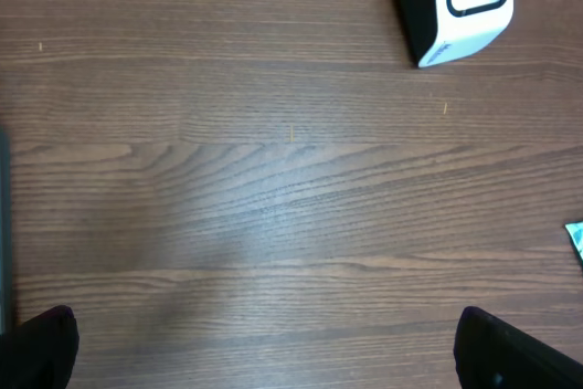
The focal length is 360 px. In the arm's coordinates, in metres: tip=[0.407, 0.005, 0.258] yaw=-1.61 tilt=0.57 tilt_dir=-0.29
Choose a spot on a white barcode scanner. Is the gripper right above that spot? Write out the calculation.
White barcode scanner: at (452, 27)
Spot straight below the gripper: (217, 259)
Offset right in the picture ≈ 0.220 m
Offset up in the picture ≈ 0.228 m
Picture right, in the arm's axes = (cos(yaw), sin(yaw)) = (cos(-1.61), sin(-1.61)) = (-0.039, -0.999)
Picture up, in the arm's axes = (-sin(yaw), cos(yaw)) = (0.999, -0.039)
Move = offset right × picture right + offset up × picture up = 0.220 × (-0.039, -0.999) + 0.228 × (0.999, -0.039) = (0.219, -0.229) m
Goal = tip + move = (0.407, 0.005) + (0.219, -0.229) = (0.626, -0.224) m
Length of the move = √(0.219² + (-0.229)²) = 0.317 m
Lined up (within 0.02 m)? 0.317 ≥ 0.02, so no
